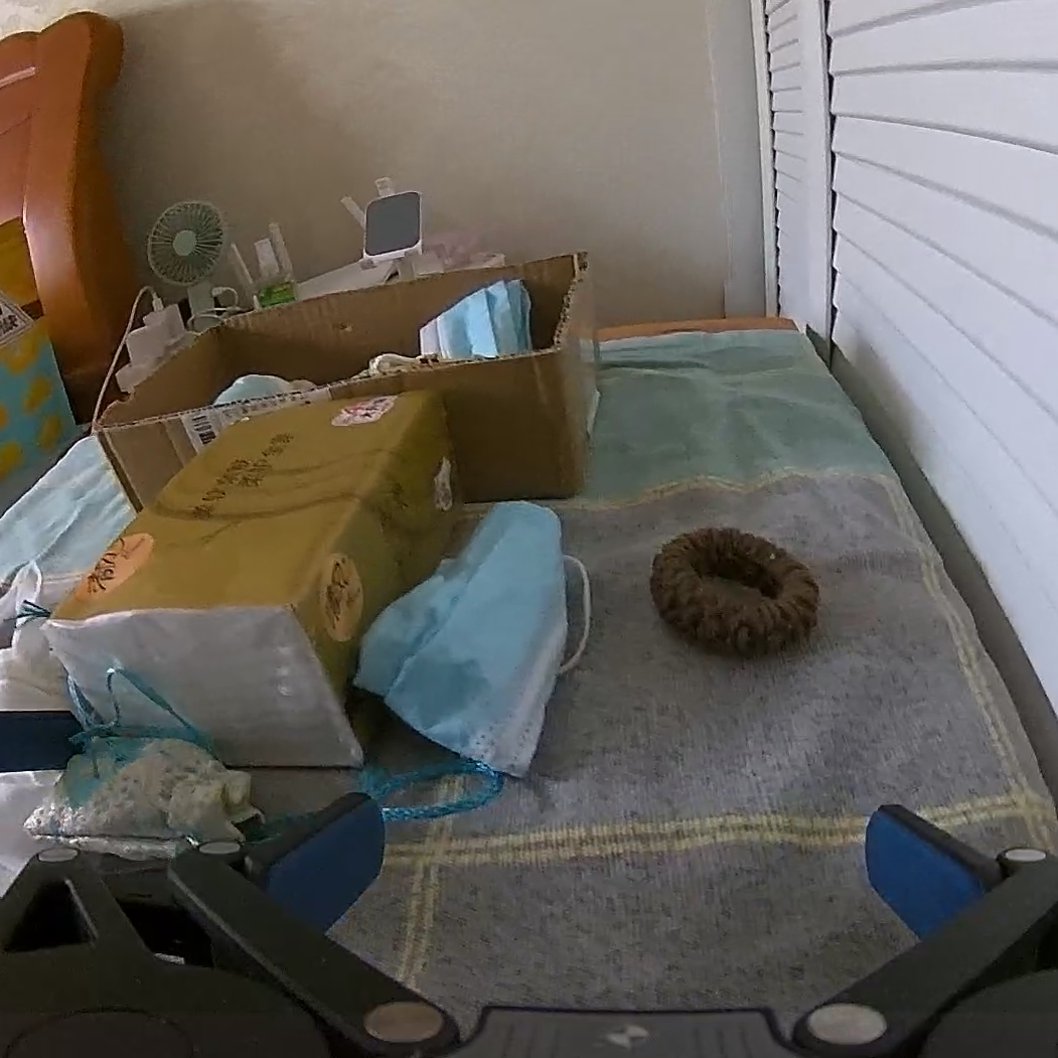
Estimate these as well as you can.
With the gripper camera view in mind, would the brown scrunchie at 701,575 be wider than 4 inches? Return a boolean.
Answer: False
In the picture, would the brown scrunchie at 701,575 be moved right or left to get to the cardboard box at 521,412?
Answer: Left
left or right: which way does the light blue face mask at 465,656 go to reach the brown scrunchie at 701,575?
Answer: Right
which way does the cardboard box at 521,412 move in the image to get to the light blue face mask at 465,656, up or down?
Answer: Down
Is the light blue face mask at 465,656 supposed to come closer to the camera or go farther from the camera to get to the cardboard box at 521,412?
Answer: Farther
